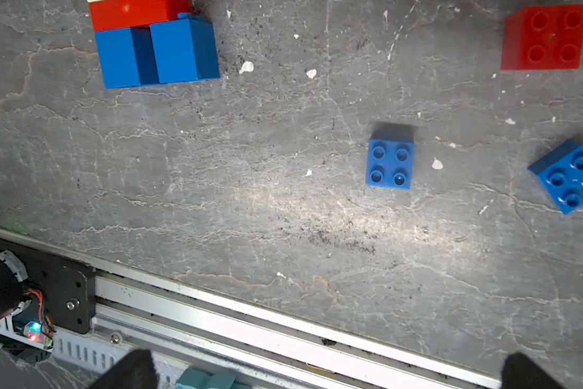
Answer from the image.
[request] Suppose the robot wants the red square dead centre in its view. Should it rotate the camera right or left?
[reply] Right.
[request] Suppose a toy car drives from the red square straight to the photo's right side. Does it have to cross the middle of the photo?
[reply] No.
